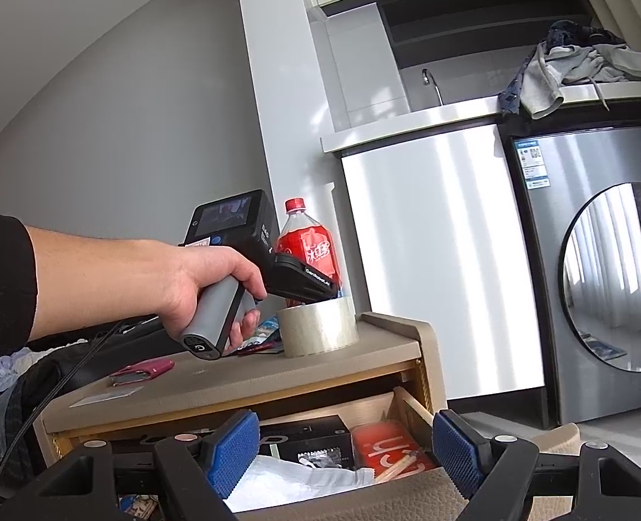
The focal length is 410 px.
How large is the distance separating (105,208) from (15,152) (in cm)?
141.3

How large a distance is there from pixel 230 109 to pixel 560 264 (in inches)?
65.77

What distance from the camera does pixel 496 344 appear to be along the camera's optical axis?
1025 millimetres

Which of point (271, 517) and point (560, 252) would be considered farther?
point (560, 252)

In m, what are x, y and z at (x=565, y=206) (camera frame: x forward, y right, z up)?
(0.915, 0.612, 0.159)

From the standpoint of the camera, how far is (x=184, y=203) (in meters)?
2.054

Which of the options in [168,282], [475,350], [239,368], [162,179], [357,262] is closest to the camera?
[168,282]

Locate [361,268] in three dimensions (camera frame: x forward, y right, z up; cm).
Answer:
(126.3, 12.3, -2.5)

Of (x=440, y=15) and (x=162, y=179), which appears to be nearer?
(x=440, y=15)

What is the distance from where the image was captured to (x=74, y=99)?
236.3 cm

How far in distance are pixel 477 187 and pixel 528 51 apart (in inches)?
38.82

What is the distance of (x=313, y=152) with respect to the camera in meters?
1.319

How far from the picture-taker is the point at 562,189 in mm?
916

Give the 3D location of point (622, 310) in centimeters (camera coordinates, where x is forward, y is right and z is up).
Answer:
(85.6, 77.7, -10.0)

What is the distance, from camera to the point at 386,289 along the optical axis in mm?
1134

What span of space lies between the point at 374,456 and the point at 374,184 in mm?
903

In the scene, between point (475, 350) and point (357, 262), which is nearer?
point (475, 350)

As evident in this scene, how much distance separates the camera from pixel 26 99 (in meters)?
2.471

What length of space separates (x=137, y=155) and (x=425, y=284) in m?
1.838

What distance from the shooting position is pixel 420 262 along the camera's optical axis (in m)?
1.097

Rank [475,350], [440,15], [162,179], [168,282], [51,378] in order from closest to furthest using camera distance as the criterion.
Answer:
1. [168,282]
2. [51,378]
3. [475,350]
4. [440,15]
5. [162,179]

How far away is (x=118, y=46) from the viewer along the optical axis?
2.218 meters

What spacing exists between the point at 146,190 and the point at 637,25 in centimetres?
238.8
